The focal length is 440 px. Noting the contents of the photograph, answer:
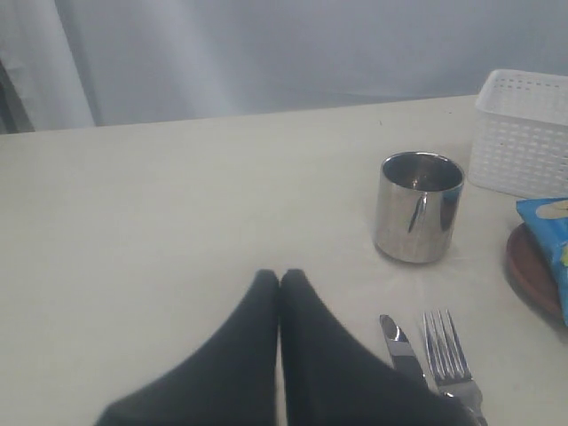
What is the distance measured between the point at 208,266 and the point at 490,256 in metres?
0.258

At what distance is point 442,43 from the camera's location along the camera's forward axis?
0.755 meters

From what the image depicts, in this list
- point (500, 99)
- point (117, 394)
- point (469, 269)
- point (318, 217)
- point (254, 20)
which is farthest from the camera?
point (254, 20)

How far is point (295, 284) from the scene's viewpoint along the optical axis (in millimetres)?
107

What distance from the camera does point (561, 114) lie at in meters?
0.529

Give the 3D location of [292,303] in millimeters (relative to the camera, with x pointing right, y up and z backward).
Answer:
(2, -24, -94)

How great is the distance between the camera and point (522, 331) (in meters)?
0.332

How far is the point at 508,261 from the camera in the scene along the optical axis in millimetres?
373

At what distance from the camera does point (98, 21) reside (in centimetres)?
68.1

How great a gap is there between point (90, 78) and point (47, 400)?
22.15 inches

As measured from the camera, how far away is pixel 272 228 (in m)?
0.448

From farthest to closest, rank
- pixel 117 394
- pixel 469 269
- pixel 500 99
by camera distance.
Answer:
pixel 500 99 → pixel 469 269 → pixel 117 394

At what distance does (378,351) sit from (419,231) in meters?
0.106

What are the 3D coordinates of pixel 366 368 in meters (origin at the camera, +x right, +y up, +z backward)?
(0.013, -0.027, -0.067)

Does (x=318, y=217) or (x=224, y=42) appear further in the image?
(x=224, y=42)

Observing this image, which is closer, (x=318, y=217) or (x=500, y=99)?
(x=318, y=217)

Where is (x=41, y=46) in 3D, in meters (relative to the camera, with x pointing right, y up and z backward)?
(-0.359, 0.218, -0.657)

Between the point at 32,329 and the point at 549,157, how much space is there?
1.608ft

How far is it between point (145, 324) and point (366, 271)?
0.194m

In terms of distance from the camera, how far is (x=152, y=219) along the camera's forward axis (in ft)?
1.549

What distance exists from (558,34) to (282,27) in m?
0.475

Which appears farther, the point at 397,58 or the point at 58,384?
the point at 397,58

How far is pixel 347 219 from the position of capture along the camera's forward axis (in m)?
0.455
